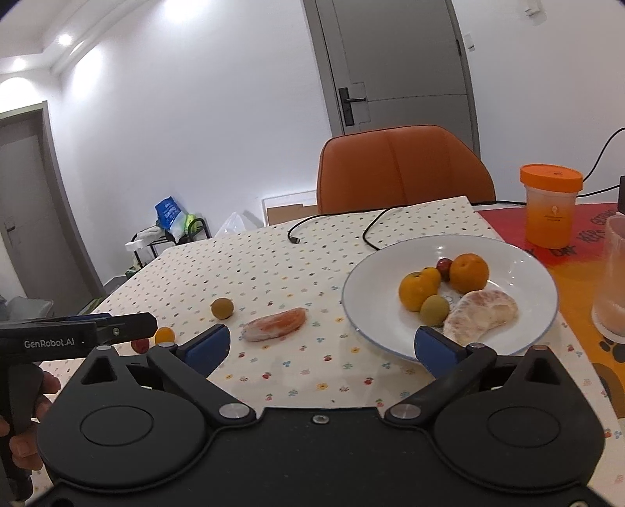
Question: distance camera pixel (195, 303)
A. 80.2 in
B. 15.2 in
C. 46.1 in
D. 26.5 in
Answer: B

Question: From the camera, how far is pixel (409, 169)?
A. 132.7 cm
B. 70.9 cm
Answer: B

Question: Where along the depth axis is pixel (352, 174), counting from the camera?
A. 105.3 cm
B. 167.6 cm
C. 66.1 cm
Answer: C

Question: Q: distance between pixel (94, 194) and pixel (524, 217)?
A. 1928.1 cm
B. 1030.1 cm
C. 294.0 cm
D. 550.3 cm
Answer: C

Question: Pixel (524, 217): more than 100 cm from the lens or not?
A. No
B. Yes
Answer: A

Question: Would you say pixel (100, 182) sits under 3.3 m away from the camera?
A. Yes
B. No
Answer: A

